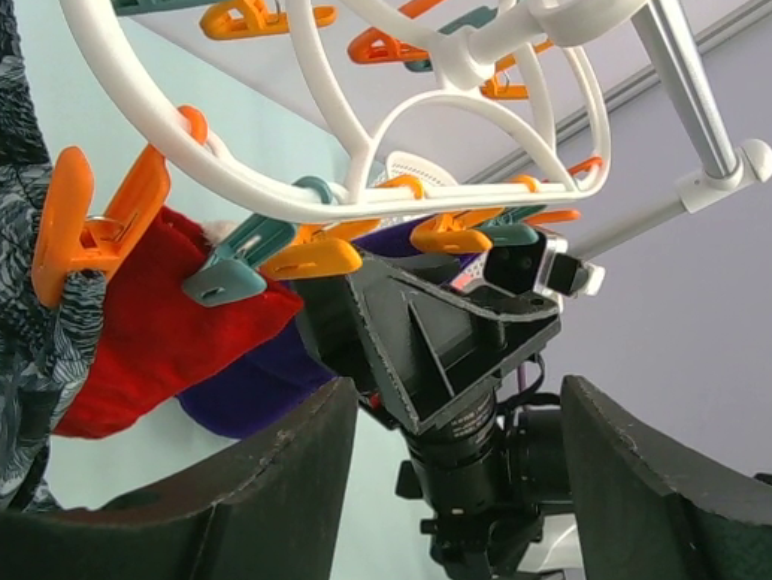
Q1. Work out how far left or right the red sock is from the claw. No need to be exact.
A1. For the red sock: 0.11 m to the left.

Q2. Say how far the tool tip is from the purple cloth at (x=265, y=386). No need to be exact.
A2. The fingertips are 0.35 m from the purple cloth at (x=265, y=386).

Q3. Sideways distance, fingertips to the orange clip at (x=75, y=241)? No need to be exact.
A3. Best guess: 0.10 m to the left.

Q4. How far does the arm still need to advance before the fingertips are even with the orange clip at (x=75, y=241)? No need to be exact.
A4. It's 0.05 m.

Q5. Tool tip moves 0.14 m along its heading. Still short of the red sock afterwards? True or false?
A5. false

